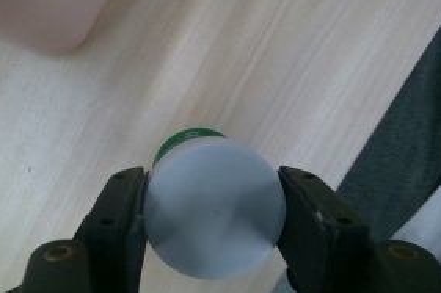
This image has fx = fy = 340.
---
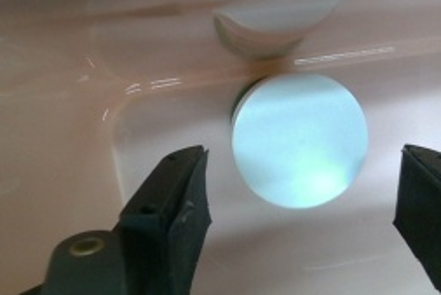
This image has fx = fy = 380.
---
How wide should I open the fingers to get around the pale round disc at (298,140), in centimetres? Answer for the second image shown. 3.9
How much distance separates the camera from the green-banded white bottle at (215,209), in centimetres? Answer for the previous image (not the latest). 9.3
